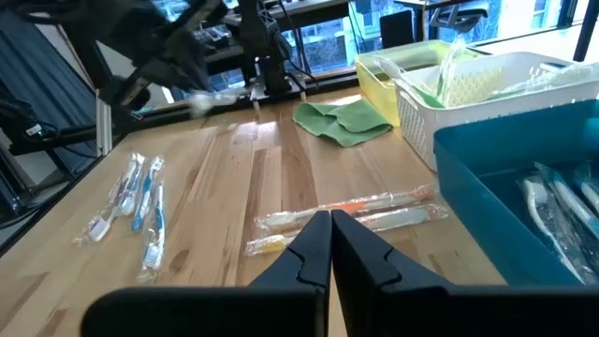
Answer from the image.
The surface at (x=354, y=88) is at a depth of 66.9 cm.
A straight line from the surface at (x=436, y=259) to the surface at (x=266, y=72) would be 53.9 cm long.
The distance from the camera to the surface at (x=19, y=54) is 226.1 cm.
Of the surface at (x=368, y=285) and the surface at (x=436, y=259), the lower depth value goes to the surface at (x=368, y=285).
The camera is separated from the surface at (x=327, y=80) by 70.4 cm.
In this image, the depth of the surface at (x=235, y=142) is roughly 54.2 cm.
Going straight from the surface at (x=19, y=54) to the surface at (x=354, y=88) covers 284.9 cm.
From where the picture was taken, the surface at (x=266, y=72) is about 66.8 cm away.
